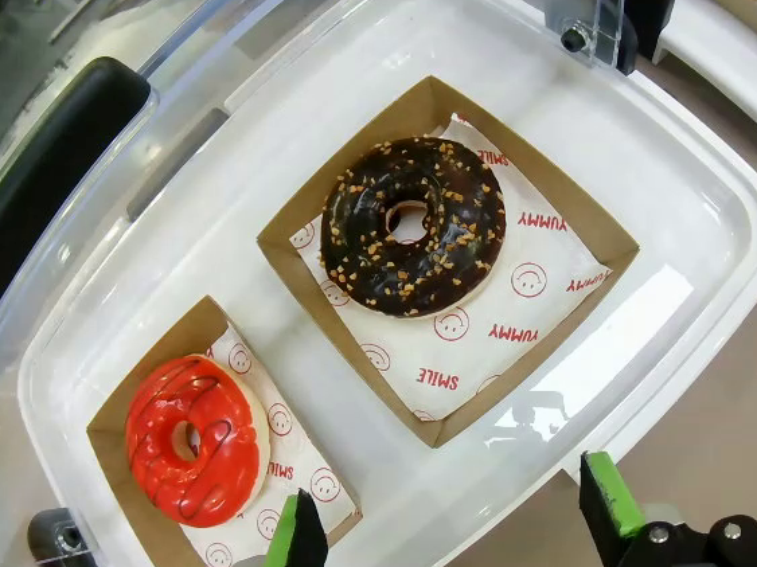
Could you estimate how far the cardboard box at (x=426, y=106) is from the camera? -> I'd estimate 9.8 inches.
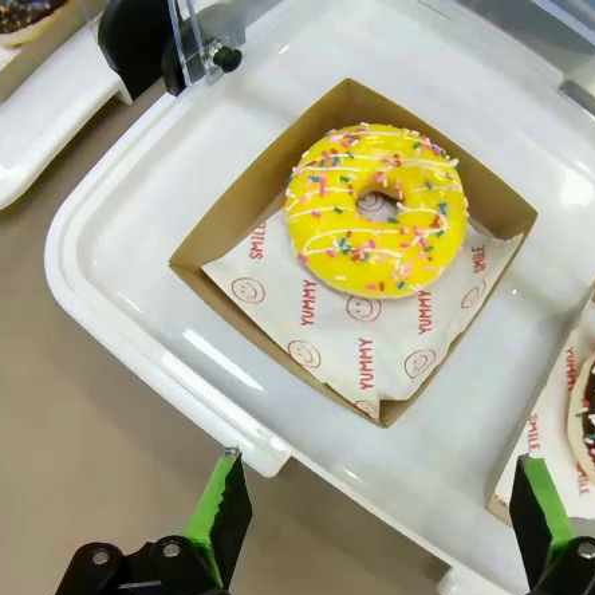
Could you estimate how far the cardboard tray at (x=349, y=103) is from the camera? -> I'd estimate 9.9 inches.
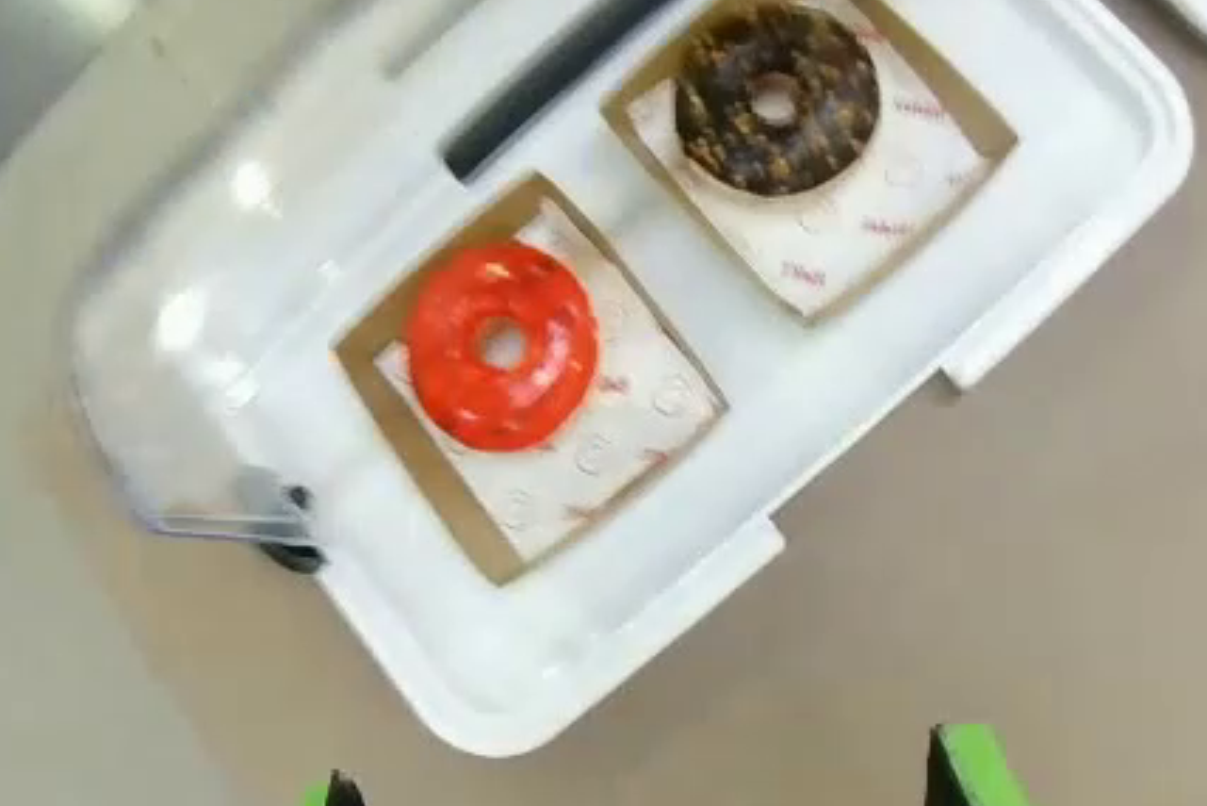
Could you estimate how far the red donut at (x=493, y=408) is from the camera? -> I'd estimate 17.7 inches.
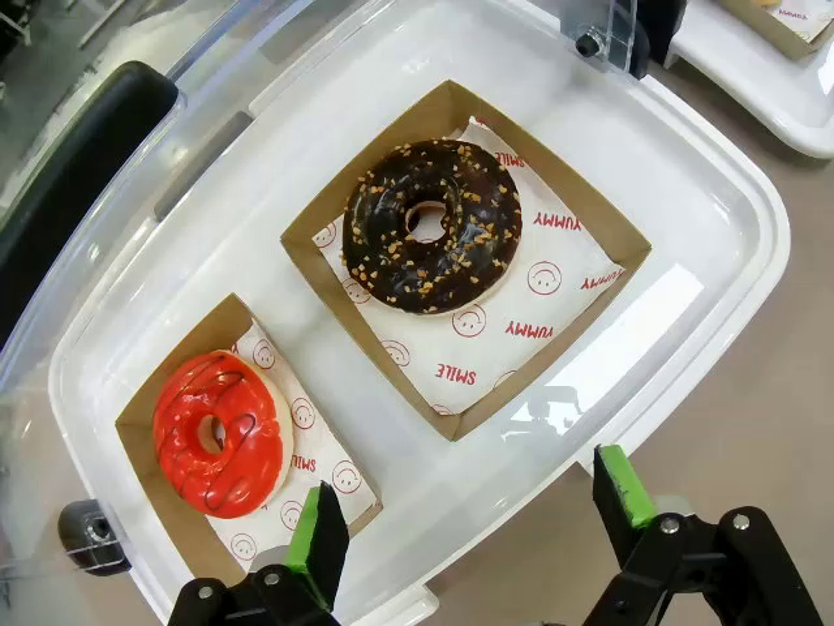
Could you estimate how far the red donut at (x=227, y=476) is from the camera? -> I'd estimate 9.4 inches.
